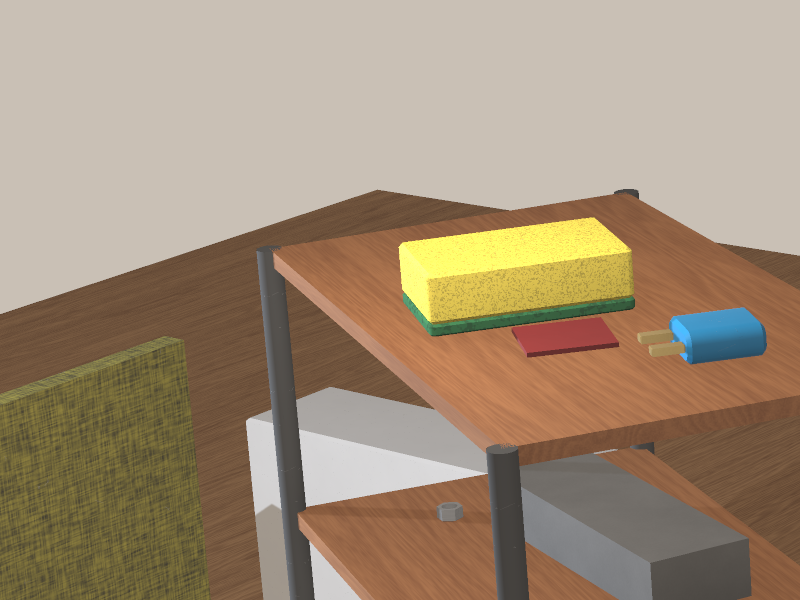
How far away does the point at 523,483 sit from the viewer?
1.705 m

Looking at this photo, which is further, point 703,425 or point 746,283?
point 746,283

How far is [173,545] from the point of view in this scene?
2239 mm

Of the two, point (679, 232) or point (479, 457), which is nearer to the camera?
point (679, 232)

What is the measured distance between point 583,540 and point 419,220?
19.867 ft

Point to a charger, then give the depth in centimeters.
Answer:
(709, 336), 147.3 centimeters

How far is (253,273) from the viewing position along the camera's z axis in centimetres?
733.9

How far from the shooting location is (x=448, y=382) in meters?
1.483

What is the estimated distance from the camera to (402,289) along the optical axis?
1615 millimetres

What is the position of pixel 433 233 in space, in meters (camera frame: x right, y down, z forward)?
(0.019, -0.037, 1.749)

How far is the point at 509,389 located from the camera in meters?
1.465

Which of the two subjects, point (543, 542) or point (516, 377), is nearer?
point (516, 377)

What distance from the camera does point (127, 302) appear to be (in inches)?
282.90

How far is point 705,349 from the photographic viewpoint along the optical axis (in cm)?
147.3

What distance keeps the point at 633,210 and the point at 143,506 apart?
58.3cm

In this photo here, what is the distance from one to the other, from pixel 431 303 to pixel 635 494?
19.4 cm

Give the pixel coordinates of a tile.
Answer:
[564,337]

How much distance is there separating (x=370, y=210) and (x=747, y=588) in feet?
20.452

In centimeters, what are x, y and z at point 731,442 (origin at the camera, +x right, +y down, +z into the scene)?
(62.5, 26.9, 590.9)
